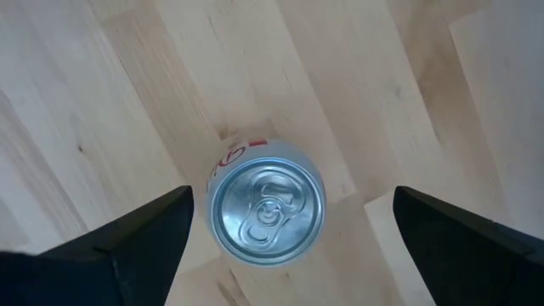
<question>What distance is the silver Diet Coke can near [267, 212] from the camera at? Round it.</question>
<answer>Approximately 15 cm.</answer>
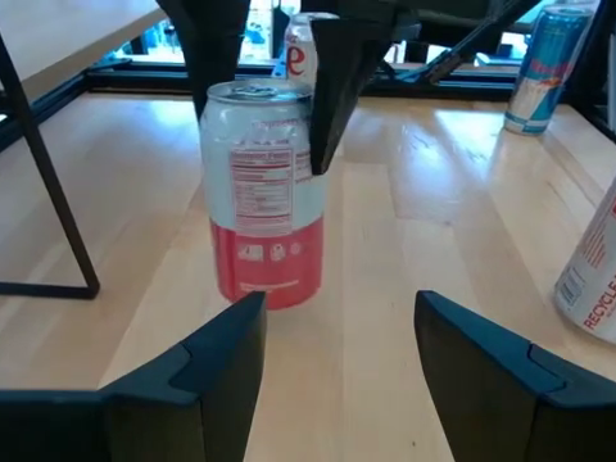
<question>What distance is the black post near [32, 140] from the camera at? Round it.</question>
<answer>Approximately 22 cm.</answer>
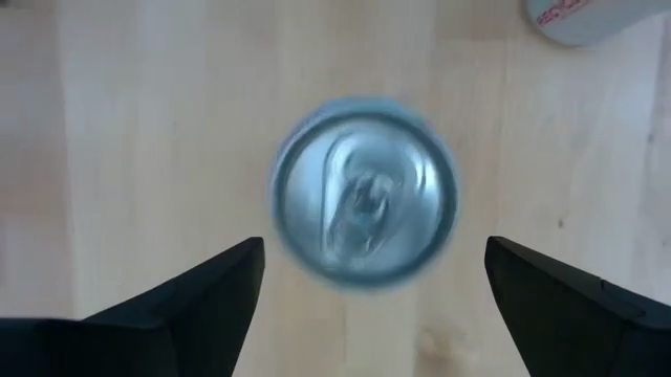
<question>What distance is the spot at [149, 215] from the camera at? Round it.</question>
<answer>Approximately 22 cm.</answer>
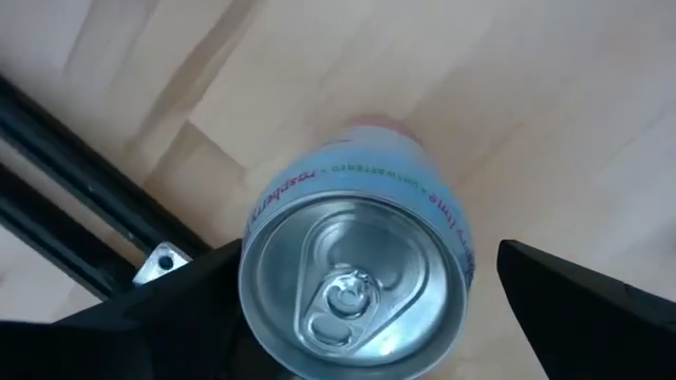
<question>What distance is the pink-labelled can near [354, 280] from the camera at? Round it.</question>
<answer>Approximately 8 cm.</answer>
